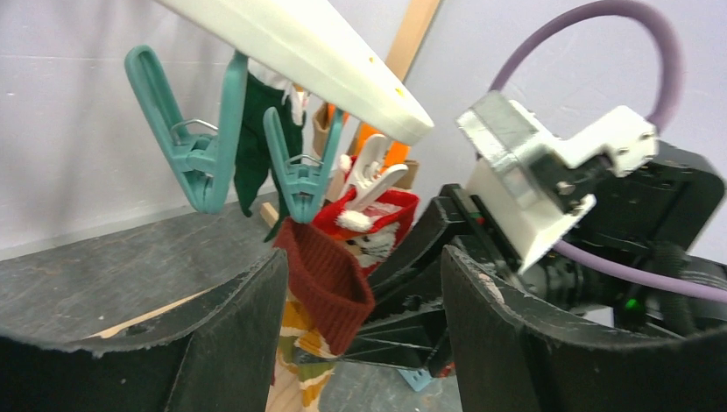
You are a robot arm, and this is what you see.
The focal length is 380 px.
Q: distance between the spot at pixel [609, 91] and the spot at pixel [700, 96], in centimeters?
The distance is about 10.2 centimeters.

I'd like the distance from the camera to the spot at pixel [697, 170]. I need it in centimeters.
Somewhere near 18.2 centimeters.

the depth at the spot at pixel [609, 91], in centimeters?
Roughly 53.9 centimeters from the viewpoint.

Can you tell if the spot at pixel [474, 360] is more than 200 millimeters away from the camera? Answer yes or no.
no

